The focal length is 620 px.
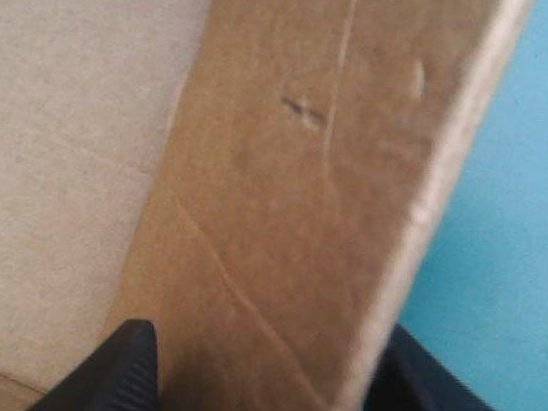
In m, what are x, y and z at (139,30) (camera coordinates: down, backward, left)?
(-0.050, -0.176, 0.039)

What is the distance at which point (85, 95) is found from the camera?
180mm

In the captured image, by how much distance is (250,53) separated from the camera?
0.133 metres

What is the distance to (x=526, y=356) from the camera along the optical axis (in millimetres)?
183

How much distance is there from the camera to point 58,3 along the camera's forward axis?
0.581ft

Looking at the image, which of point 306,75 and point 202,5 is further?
point 202,5

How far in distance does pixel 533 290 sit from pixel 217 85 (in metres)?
0.108

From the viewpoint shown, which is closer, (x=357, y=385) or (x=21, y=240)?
(x=357, y=385)

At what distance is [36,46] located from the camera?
0.180 m

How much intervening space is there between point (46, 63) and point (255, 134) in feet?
0.301

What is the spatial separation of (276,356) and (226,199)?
0.133ft

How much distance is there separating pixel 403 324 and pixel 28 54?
0.137 m

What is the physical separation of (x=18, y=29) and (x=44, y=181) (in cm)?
4.5

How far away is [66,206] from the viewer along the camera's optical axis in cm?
18.6

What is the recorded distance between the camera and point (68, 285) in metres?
0.190

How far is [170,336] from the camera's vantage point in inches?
5.29

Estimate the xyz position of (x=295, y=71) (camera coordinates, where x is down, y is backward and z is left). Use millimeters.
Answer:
(-24, -111, -4)

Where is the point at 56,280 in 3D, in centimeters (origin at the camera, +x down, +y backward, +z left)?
(2.3, -19.0, 6.7)

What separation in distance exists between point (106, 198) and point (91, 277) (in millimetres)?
26

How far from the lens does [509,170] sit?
0.578ft

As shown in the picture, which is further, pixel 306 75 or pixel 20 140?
pixel 20 140
